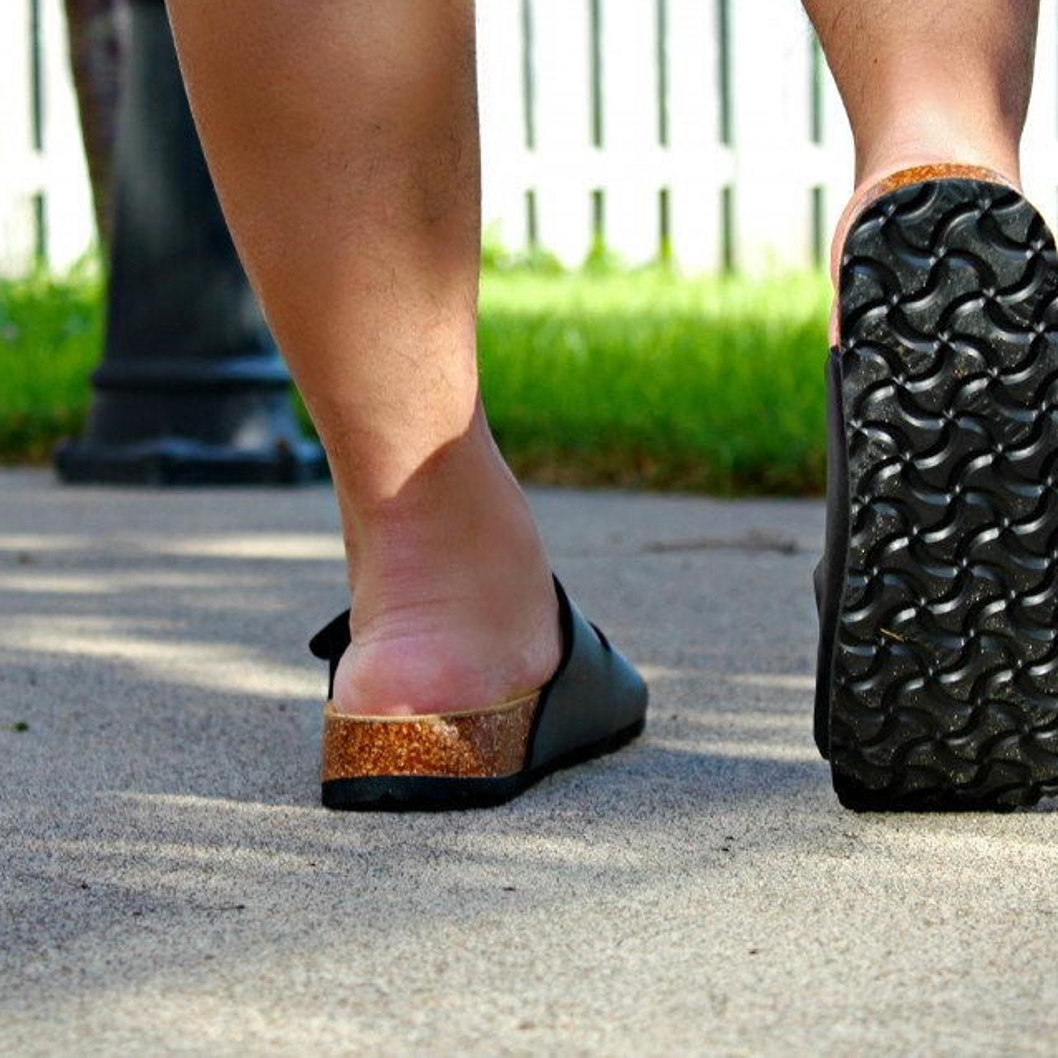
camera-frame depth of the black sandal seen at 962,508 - 126.0 centimeters.
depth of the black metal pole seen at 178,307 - 242.8 centimeters.
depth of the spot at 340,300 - 135.6 centimeters.
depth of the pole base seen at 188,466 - 243.2 centimeters.
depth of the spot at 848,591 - 126.6 centimeters.
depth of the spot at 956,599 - 126.5 centimeters.
